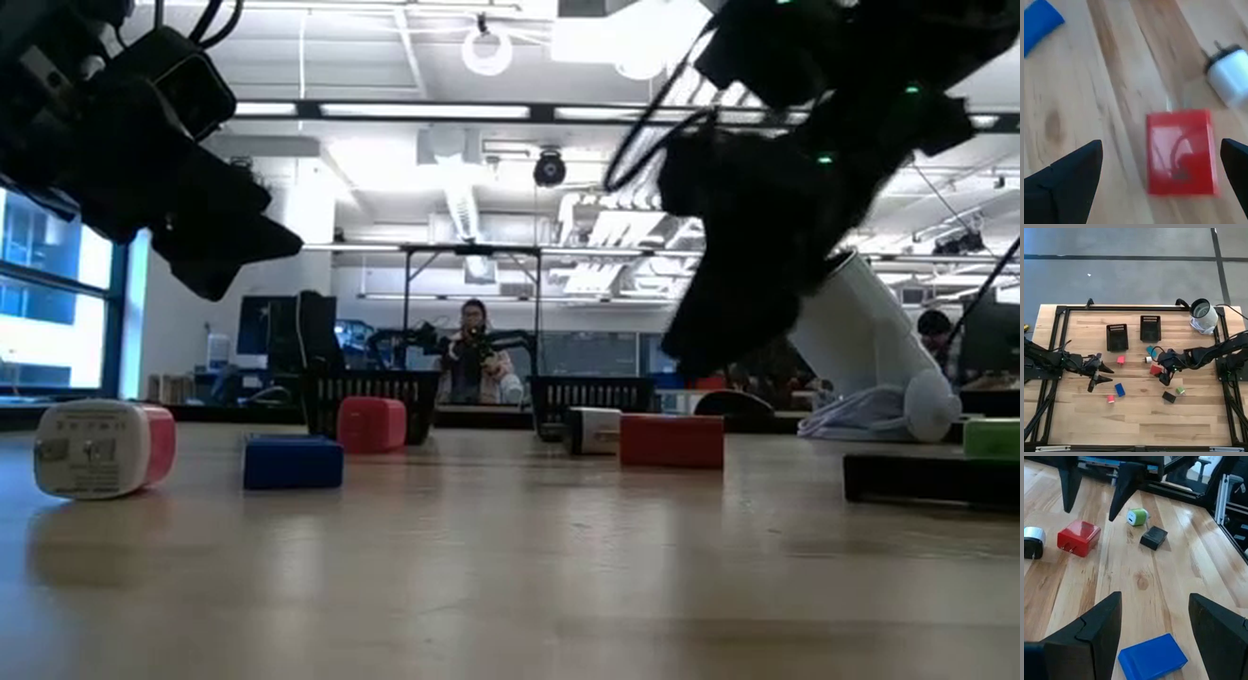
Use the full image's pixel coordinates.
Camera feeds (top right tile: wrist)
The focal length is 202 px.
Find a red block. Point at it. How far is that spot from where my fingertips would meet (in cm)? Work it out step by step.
Where the fingertips would meet: at (1166, 147), depth ≈ 10.9 cm
Red block: at (1181, 151), depth ≈ 13.3 cm
Ahead = object depth − fingertip depth = 13.3 − 10.9 = 2.4 cm
Right of the fingertips ≈ 1.2 cm
Down from the fingertips ≈ 0.7 cm
Total distance = √(ahead² + right² + down²) = √(2.4² + 1.2² + 0.7²) = 2.8 cm
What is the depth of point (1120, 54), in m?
0.20
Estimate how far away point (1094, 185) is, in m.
0.09
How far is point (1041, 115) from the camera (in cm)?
19.5
